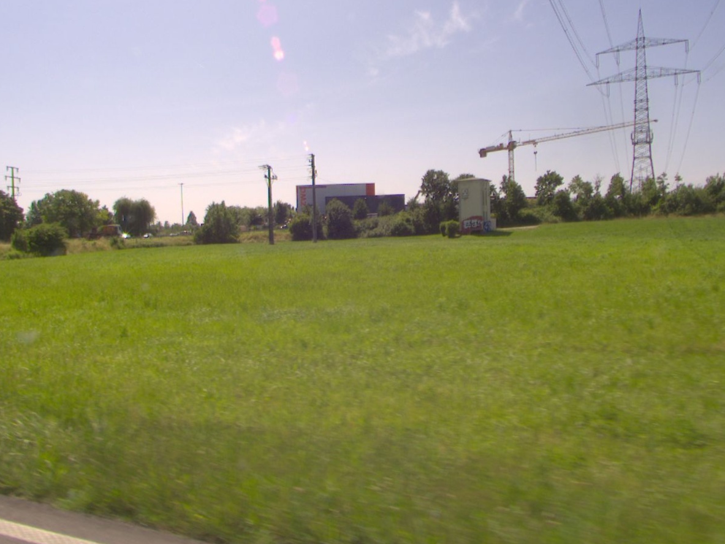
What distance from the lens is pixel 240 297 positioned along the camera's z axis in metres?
19.9

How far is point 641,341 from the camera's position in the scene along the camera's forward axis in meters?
10.9

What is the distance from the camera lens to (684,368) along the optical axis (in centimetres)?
897

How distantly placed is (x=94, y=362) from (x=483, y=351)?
6.37m

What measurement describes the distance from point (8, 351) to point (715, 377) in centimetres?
1104

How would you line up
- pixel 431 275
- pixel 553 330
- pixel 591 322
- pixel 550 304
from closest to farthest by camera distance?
pixel 553 330 < pixel 591 322 < pixel 550 304 < pixel 431 275

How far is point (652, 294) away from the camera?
18.7 meters

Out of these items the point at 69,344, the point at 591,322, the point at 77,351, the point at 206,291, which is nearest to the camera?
the point at 77,351

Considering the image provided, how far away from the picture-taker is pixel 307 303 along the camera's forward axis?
57.8 feet

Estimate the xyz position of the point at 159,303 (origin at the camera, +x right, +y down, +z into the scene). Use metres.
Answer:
(-6.03, 0.90, 17.57)

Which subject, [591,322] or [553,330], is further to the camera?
[591,322]

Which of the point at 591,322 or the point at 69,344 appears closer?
the point at 69,344

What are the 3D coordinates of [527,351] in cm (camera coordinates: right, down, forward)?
(272, 126, 1019)

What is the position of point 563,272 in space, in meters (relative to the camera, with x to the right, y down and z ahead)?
(8.79, -0.02, 26.95)

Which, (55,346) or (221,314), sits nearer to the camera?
(55,346)

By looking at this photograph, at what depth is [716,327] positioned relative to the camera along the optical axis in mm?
11980

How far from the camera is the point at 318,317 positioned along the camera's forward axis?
1395 cm

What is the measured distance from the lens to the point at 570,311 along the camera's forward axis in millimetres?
14824

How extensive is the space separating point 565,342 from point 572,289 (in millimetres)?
11282

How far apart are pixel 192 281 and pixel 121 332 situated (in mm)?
14125

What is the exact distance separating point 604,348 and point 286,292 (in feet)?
40.3

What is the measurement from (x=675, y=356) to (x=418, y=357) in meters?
4.09

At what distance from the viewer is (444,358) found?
31.5 ft
